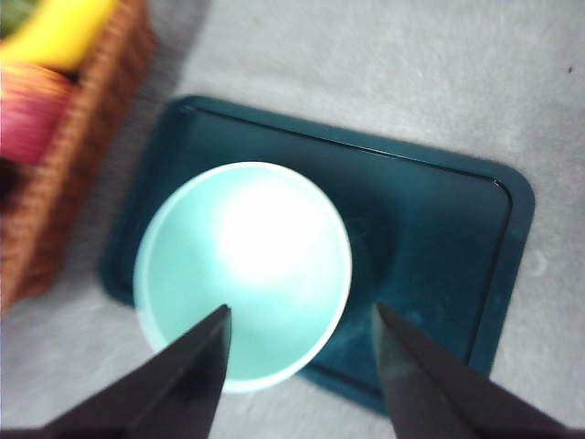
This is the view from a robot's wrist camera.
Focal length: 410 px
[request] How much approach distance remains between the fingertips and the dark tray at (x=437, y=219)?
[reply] 5.4 in.
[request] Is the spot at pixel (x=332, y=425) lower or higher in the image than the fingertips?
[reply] Lower.
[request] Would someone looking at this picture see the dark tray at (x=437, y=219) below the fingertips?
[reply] No.
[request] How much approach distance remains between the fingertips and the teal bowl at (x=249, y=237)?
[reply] 6.0 in.
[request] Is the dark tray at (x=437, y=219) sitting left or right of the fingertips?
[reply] Right.
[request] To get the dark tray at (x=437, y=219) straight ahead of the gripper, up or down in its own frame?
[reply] Down.
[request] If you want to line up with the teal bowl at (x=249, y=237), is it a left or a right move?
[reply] Left.
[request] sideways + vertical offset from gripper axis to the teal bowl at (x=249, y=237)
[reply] Left by 1.4 in, then down by 1.6 in.
